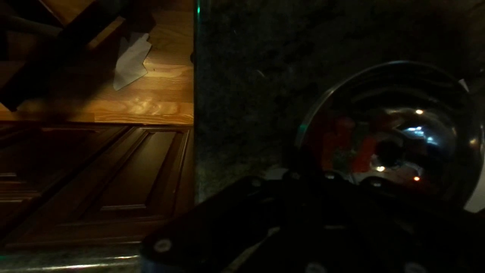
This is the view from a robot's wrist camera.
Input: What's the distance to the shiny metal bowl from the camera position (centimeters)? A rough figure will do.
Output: Depth: 20 centimeters.
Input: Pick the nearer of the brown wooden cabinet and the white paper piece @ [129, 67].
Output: The brown wooden cabinet, by the look of it.
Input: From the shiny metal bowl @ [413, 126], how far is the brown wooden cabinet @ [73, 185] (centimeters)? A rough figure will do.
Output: About 58 centimeters.
